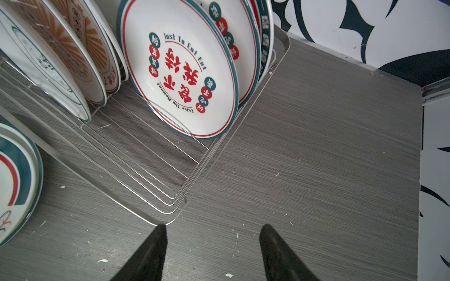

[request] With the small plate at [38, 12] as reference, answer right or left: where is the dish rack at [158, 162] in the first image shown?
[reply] right
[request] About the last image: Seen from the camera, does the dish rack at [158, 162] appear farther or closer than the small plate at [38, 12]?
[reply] farther
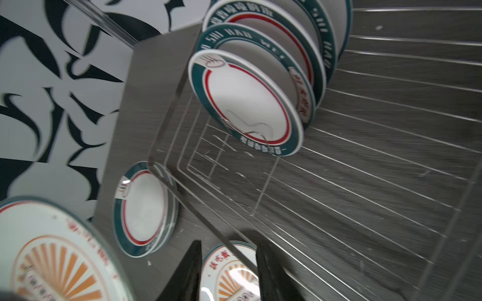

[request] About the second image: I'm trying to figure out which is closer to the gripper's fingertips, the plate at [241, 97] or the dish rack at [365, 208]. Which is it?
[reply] plate
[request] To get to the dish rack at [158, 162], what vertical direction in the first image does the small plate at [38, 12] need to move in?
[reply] down
